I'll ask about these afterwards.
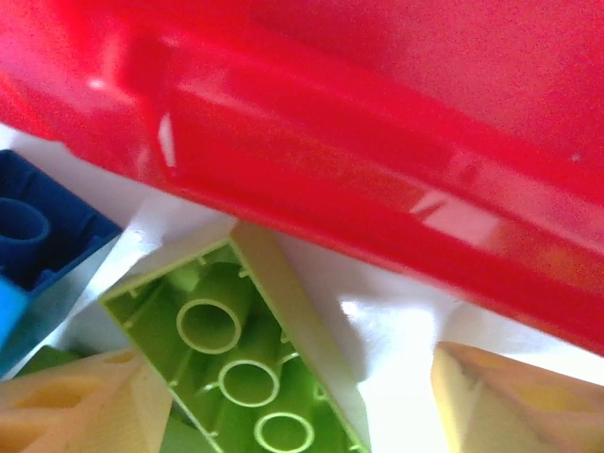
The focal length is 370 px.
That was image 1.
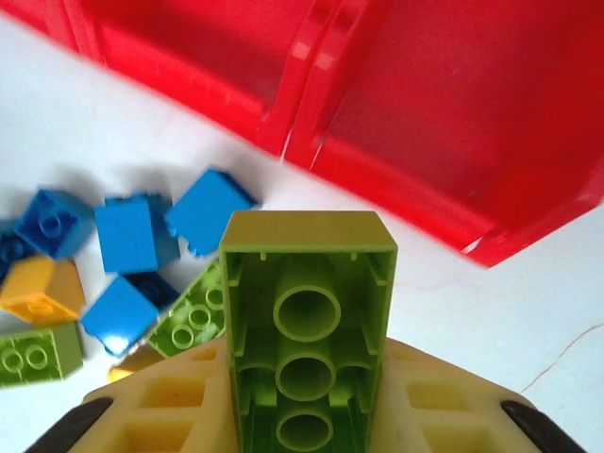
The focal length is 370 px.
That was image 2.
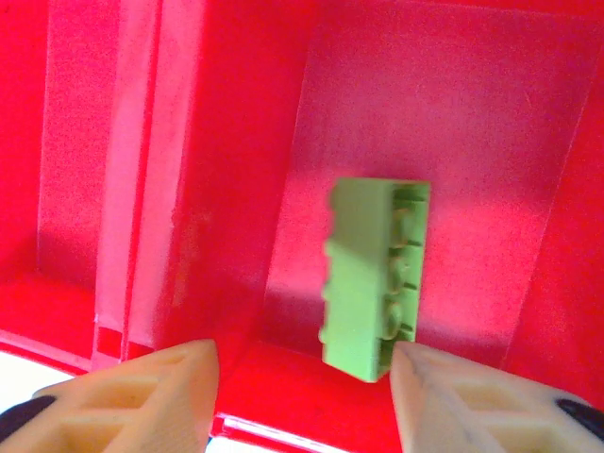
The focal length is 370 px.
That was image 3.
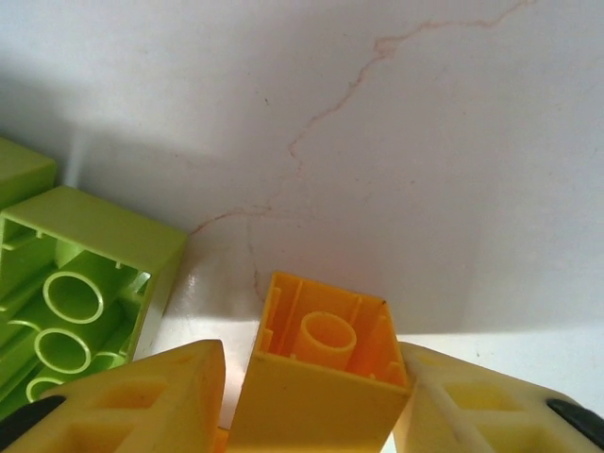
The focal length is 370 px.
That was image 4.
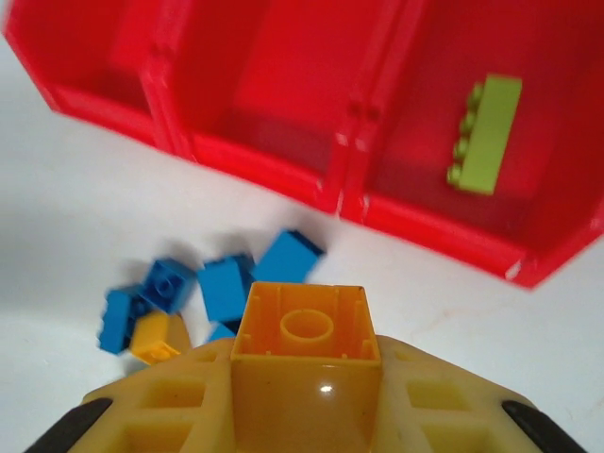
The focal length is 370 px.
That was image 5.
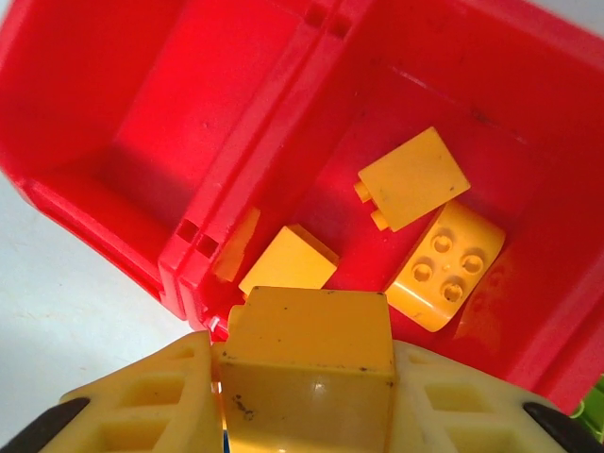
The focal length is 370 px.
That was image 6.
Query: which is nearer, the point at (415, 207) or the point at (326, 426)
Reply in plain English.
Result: The point at (326, 426) is in front.
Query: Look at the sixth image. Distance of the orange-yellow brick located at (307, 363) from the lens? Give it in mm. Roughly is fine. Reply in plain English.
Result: Close to 74 millimetres.
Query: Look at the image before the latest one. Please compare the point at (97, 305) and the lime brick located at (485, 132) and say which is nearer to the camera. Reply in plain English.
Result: It looks like the lime brick located at (485, 132) is nearer.
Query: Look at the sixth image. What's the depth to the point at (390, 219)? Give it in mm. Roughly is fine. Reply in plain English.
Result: It's roughly 167 millimetres from the lens.
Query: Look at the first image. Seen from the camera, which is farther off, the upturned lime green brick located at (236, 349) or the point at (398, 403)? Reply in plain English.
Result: The point at (398, 403).
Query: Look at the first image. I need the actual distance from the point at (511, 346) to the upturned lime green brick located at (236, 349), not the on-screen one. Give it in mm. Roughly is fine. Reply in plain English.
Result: approx 71 millimetres
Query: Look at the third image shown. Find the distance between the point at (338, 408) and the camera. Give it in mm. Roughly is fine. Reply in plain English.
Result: About 130 millimetres.
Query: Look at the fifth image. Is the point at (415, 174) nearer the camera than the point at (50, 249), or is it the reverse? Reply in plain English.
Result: Going with the point at (415, 174).
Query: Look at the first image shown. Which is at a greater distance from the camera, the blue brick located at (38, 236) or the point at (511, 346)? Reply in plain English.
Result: The point at (511, 346) lies farther out.
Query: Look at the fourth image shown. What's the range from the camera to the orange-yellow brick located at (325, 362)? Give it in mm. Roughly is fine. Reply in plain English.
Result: 78 millimetres or so.
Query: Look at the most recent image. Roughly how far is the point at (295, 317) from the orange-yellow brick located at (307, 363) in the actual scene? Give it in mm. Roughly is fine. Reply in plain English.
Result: ~14 millimetres
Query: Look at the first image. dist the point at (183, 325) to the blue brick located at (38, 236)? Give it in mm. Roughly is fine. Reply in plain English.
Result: Around 33 millimetres.
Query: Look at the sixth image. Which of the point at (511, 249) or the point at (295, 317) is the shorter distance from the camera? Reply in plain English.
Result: The point at (295, 317), it seems.
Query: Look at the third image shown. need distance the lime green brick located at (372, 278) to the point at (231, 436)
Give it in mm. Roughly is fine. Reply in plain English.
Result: Approximately 77 millimetres.
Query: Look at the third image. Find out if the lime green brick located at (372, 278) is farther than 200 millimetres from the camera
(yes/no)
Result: no
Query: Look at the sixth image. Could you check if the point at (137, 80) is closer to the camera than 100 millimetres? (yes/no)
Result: no
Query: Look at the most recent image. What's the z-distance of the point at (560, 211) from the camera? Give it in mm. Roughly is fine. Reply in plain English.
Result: The point at (560, 211) sits about 147 millimetres away.
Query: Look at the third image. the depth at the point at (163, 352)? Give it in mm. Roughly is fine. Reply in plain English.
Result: Estimated at 82 millimetres.
